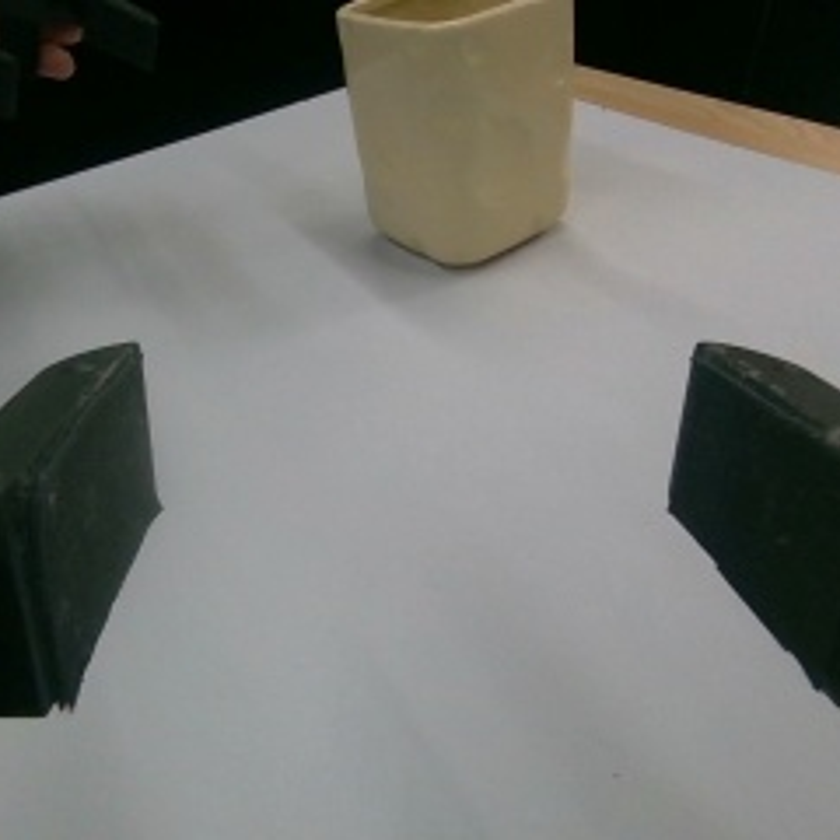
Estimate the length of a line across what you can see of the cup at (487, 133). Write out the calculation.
True span: about 9.8 cm
Endpoints: (355, 133), (568, 133)
Apparent span = 568 - 355 = 213 px
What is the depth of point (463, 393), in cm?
29.3
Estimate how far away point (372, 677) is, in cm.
20.5
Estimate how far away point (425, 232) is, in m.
0.361
